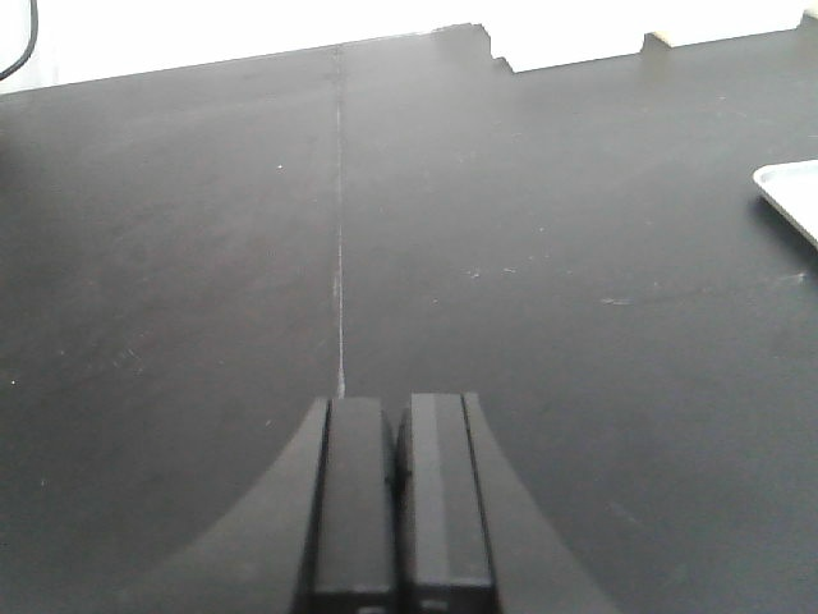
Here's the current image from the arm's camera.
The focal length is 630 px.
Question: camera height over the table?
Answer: about 22.0 cm

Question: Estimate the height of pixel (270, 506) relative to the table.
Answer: about 15.3 cm

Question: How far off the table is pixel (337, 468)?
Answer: about 14.3 cm

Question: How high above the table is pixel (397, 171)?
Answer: about 0.0 cm

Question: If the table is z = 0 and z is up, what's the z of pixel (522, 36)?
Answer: about 3.6 cm

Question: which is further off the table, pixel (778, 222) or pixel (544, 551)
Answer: pixel (544, 551)

